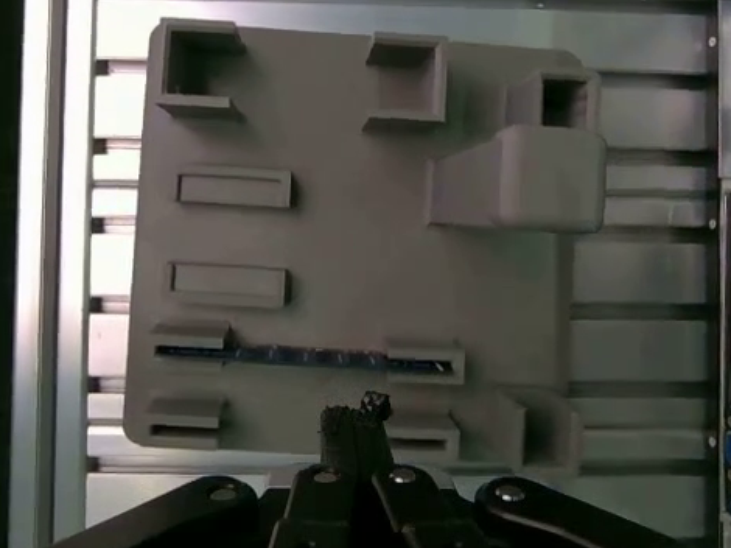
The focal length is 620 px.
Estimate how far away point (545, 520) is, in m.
0.096
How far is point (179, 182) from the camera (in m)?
0.291
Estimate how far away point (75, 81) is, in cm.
30.9
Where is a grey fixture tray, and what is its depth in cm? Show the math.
Location: (363, 203)
Opposite edges: (138, 231), (571, 260)
Apparent size = √((571 - 138)² + (260 - 231)²) = 434 px
True size ≈ 21.5 cm
Distance from the camera = focal length · true size / apparent size = 620 · 21.5 / 434 = 30.7 cm
